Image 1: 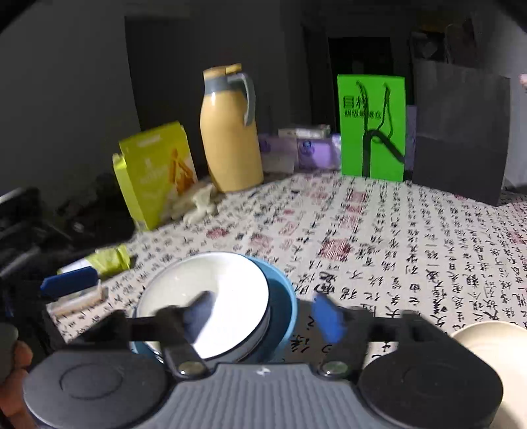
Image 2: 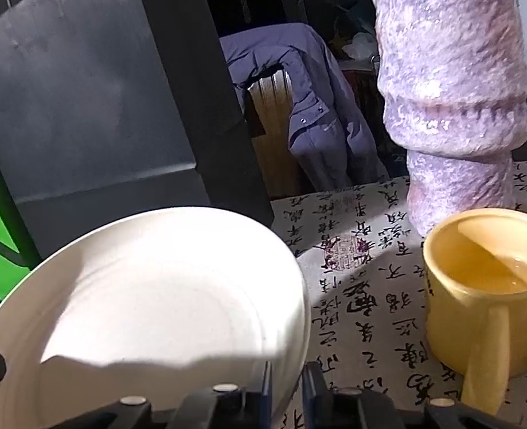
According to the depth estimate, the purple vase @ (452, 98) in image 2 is 29.6cm from the camera.
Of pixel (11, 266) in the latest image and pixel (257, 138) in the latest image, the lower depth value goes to pixel (11, 266) in the latest image.
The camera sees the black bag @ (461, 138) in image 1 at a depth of 40.4cm.
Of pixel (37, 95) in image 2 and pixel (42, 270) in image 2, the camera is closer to pixel (42, 270) in image 2.
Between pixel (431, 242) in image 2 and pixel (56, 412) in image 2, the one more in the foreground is pixel (56, 412) in image 2.
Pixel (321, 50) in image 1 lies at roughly 324.9cm from the camera.
